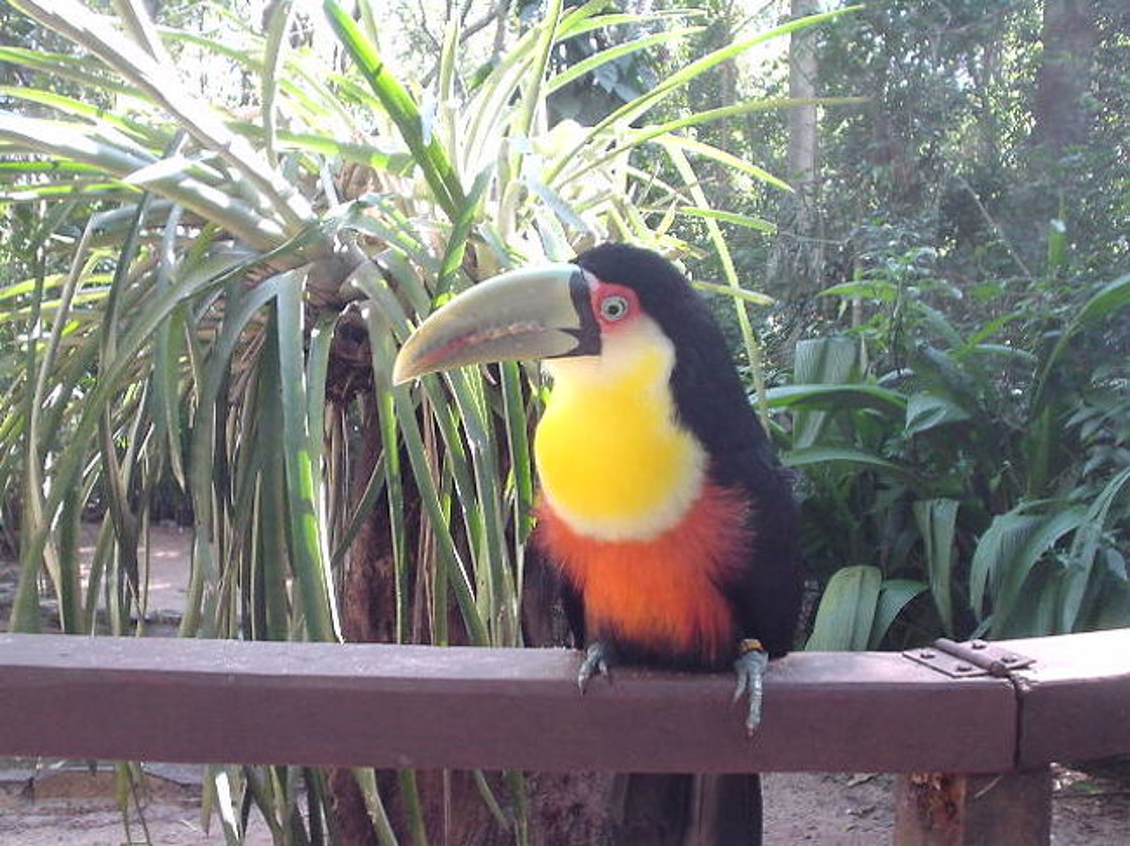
[INFO] the broad green leaf at <837, 398> camera depth (meters): 2.37
[INFO] deeper object, point <1047, 723> vs point <875, 513>: point <875, 513>
[INFO] depth at point <734, 447> (meters): 1.24
[INFO] depth to point <265, 687> (meters): 1.03
[INFO] straight-line distance point <265, 687> to the broad green leaf at <837, 398> (meters): 1.46
